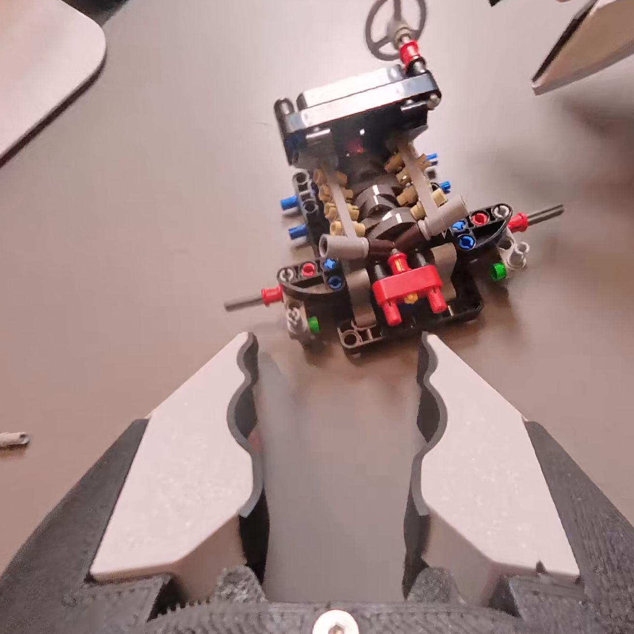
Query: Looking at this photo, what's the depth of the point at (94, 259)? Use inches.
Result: The point at (94, 259) has a depth from the camera of 7.6 in.
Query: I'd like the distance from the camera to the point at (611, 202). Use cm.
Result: The point at (611, 202) has a depth from the camera of 16.5 cm.
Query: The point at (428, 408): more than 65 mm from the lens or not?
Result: Yes.
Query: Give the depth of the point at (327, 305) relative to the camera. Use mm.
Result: The distance from the camera to the point at (327, 305) is 151 mm.
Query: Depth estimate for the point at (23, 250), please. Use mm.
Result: From where the picture was taken, the point at (23, 250) is about 200 mm away.
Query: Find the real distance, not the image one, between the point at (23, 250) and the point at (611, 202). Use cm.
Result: As the crow flies, the point at (23, 250) to the point at (611, 202) is 26.7 cm.
